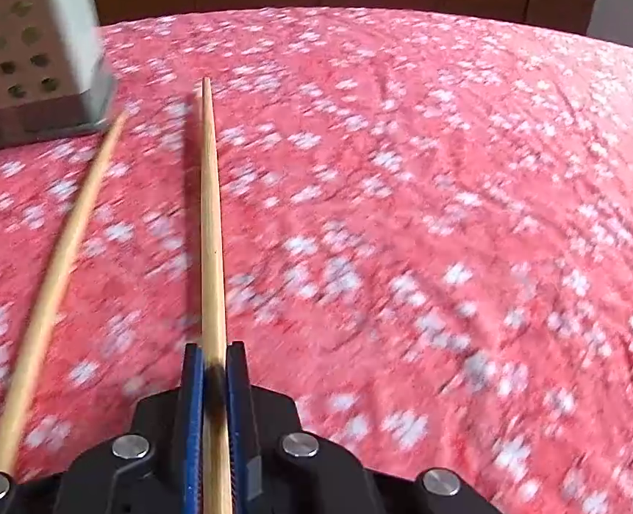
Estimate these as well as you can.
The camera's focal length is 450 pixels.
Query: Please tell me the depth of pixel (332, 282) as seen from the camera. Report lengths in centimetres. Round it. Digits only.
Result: 16
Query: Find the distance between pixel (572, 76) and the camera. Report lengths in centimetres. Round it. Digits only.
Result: 29
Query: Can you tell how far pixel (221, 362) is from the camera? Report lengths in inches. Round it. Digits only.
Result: 5
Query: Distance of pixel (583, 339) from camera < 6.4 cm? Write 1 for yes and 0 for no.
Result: 0
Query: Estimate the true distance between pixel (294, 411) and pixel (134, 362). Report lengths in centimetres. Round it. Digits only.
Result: 6
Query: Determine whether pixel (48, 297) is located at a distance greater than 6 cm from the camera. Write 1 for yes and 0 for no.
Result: 1
